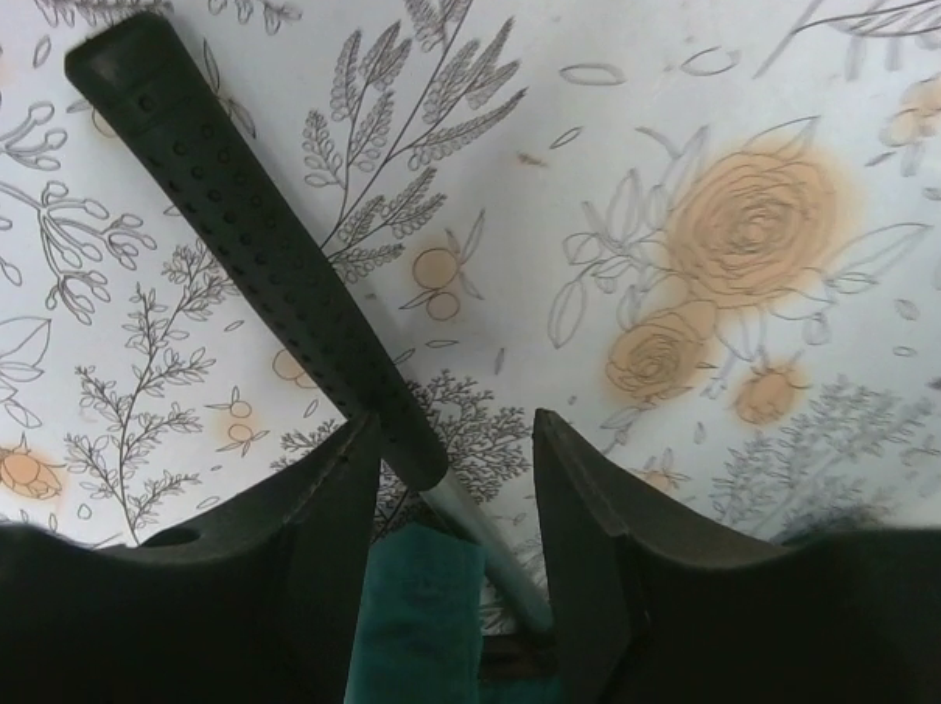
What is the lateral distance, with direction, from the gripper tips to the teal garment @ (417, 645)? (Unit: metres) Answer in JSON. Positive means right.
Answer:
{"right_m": -0.009}
